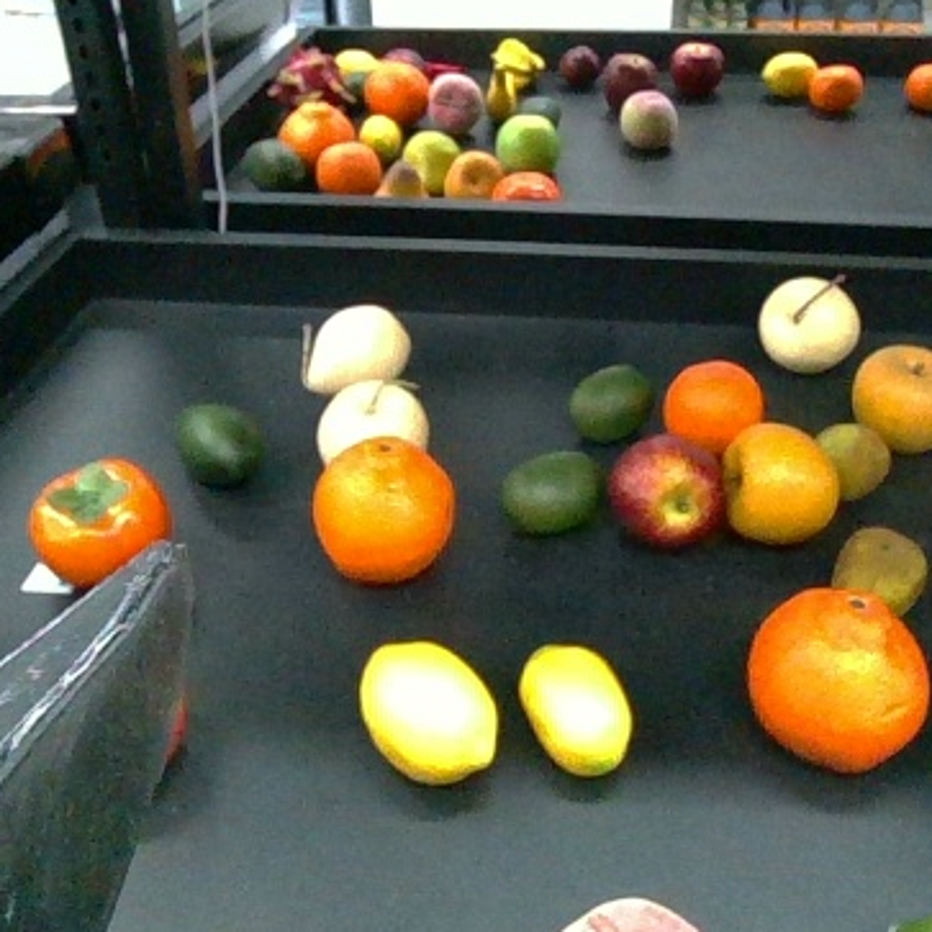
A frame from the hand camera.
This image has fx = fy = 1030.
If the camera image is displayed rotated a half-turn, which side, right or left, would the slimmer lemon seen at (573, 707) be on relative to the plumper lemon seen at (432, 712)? Left.
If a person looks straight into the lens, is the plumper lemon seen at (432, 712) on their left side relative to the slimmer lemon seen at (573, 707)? No.
